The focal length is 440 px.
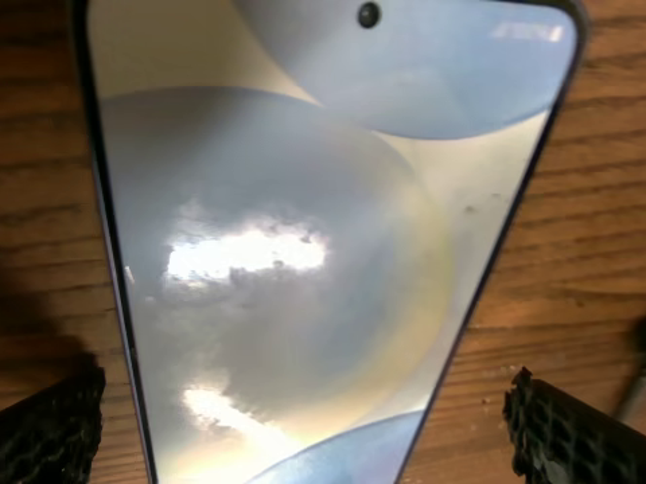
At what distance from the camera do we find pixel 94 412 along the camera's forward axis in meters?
0.09

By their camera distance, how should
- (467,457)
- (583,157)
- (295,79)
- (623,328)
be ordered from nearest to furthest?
1. (295,79)
2. (583,157)
3. (623,328)
4. (467,457)

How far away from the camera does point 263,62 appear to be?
0.06 m

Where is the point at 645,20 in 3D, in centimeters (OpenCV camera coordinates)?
(5.9, -4.1, 8.2)

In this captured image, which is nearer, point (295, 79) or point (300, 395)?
point (295, 79)

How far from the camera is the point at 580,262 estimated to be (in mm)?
118

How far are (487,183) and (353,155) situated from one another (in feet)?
0.10

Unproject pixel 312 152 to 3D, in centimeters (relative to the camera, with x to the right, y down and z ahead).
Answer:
(-0.2, -1.5, 7.5)

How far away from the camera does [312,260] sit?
0.09 meters

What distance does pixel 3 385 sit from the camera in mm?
87

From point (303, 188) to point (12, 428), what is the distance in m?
0.06

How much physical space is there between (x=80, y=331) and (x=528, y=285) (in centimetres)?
10.8

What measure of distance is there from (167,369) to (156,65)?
0.211ft

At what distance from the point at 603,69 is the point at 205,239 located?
0.271 feet

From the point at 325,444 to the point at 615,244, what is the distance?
0.323 ft

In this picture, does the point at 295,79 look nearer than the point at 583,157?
Yes

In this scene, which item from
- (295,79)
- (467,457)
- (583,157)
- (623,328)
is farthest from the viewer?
(467,457)

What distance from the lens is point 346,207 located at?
8.3 centimetres

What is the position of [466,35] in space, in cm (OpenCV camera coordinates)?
(2.3, -3.3, 7.0)

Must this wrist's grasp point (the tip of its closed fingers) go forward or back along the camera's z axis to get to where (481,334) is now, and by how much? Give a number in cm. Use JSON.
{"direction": "forward", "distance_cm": 2.8}

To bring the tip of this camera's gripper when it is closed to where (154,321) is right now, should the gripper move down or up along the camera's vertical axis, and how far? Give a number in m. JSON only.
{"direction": "up", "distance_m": 0.018}

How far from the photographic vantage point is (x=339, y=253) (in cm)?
9.0

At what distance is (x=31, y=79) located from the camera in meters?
0.06

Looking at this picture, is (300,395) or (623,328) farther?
(623,328)

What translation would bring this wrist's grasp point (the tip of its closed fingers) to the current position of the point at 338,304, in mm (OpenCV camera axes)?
(8, -20, 3)

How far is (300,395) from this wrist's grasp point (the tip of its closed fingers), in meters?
0.02

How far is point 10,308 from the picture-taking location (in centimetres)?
7.8
